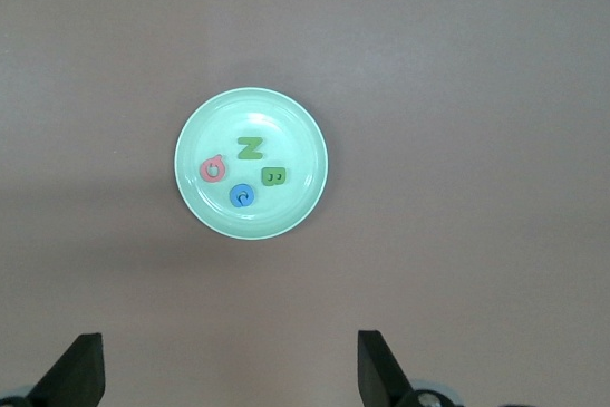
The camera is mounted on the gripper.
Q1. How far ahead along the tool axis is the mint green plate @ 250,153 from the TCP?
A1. 0.422 m

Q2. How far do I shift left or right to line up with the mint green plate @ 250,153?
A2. right: 0.003 m

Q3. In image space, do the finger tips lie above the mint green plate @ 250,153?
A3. no

